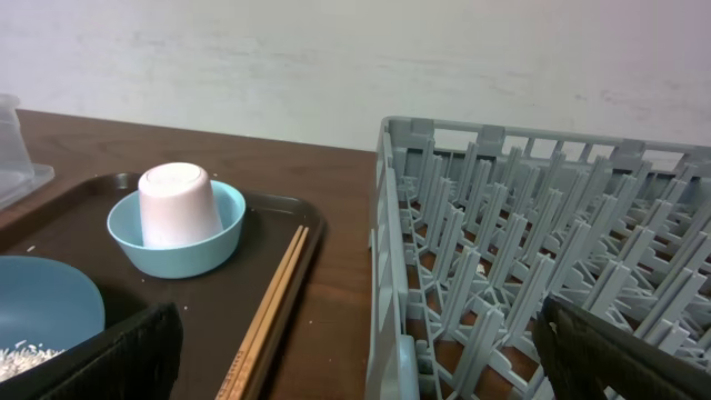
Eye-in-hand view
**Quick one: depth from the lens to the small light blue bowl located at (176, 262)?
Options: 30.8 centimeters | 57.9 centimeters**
30.8 centimeters

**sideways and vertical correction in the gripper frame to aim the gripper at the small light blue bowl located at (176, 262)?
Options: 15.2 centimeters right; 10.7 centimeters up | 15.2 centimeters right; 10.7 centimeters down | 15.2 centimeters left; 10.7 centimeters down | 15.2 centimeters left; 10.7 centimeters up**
15.2 centimeters left; 10.7 centimeters down

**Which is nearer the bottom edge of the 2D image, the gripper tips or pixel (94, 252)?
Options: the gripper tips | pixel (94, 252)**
the gripper tips

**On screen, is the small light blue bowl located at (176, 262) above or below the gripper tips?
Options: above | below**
above

